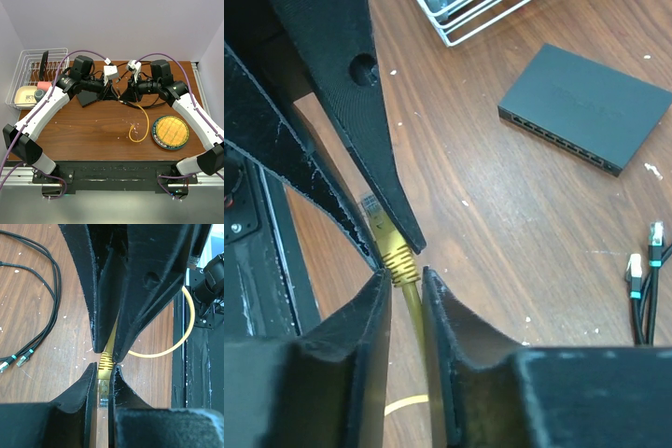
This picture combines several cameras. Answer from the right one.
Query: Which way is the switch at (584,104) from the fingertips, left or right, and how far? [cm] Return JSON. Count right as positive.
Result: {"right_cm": 19.9}
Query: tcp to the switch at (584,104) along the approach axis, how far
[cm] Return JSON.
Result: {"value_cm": 29.2}
